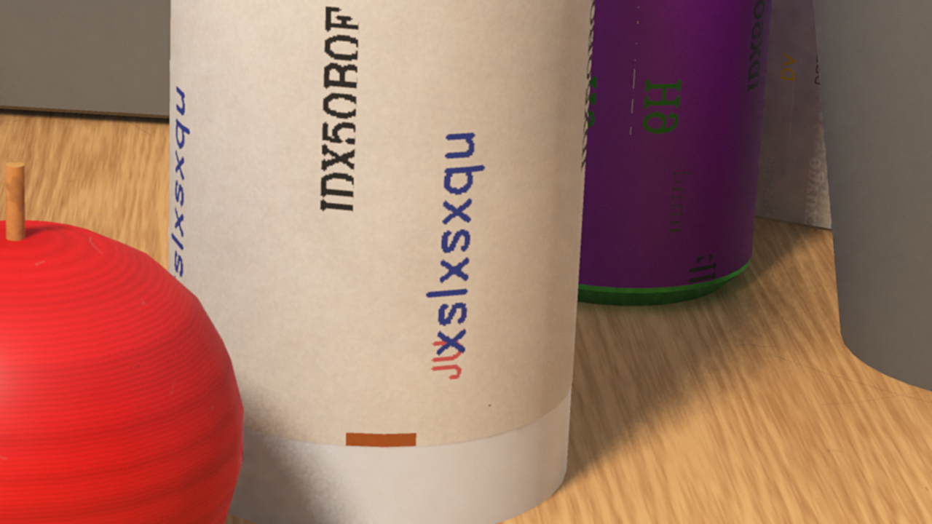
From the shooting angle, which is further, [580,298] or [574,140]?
[580,298]

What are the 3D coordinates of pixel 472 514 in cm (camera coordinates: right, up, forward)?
(0.1, -3.8, 42.4)

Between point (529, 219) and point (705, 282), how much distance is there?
0.376 ft

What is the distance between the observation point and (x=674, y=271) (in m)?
0.518

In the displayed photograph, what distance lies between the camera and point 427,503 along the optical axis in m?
0.420

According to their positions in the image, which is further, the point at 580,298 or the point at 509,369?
the point at 580,298

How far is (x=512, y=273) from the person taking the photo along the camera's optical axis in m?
0.414

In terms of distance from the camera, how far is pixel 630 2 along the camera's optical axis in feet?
1.638

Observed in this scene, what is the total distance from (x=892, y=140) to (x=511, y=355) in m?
0.091

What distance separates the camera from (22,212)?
0.369 meters

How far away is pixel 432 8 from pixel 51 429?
85 millimetres

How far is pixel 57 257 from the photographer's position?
1.202 feet

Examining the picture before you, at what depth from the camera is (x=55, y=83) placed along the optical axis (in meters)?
0.618

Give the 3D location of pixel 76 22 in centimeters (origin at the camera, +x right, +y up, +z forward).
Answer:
(-8.5, 5.2, 61.3)

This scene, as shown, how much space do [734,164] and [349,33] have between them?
0.141 meters

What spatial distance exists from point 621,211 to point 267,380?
11.6 centimetres

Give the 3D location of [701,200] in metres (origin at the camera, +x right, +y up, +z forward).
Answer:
(0.043, 0.011, 0.515)

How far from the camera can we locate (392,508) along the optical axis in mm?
419

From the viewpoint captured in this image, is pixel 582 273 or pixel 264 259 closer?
pixel 264 259

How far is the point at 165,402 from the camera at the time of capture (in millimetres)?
360
